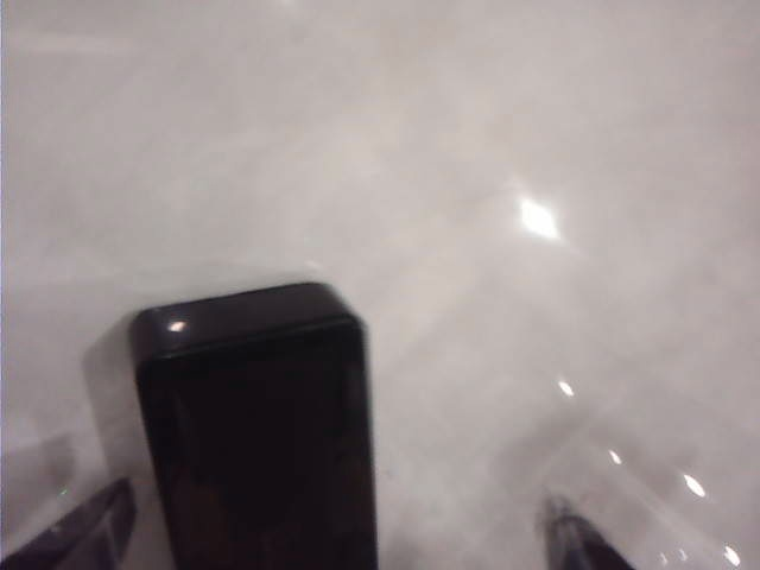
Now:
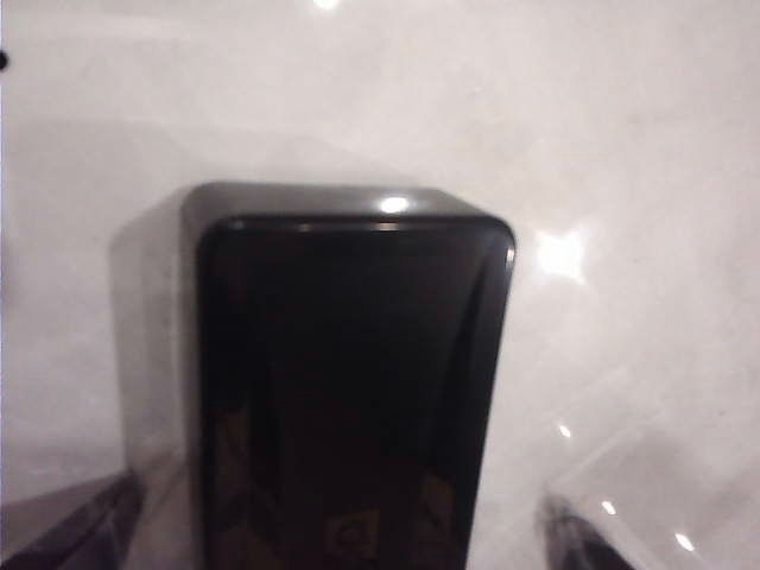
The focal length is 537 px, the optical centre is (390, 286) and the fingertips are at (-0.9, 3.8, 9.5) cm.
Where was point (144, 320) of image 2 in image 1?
[115, 407]
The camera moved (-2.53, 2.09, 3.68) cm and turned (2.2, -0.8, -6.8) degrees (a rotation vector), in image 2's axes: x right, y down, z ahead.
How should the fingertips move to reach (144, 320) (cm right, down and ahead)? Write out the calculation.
Match in image 1: (115, 407)
Lens distortion: small
Without the rotation = (115, 407) rotated by (-2.2, 0.8, 6.8) degrees = (109, 395)
Shift in y = 395 - 320 = 75 px
Pixels from centre = 395 - 286 = 109 px
Depth = (focal length * move down - pixels from centre * move ahead) / shift = (537 * 2.09 - 109 * 3.68) / 75 = (1122.33 - 401.12) / 75 = 721.21 / 75 = 9.6 cm
Right of the camera = (x - centre x) * depth / focal length = (144 - 390) * 9.6 / 537 = -4.4 cm
Down from the camera = (y - centre y) * depth / focal length = (320 - 286) * 9.6 / 537 = 0.6 cm
From the fingertips = (right, down, depth) - fingertips = (-4.4, 0.6, 9.6) - (-0.9, 3.8, 9.5) = (-3.5, -3.2, 0.1) cm
Between the fingers? no
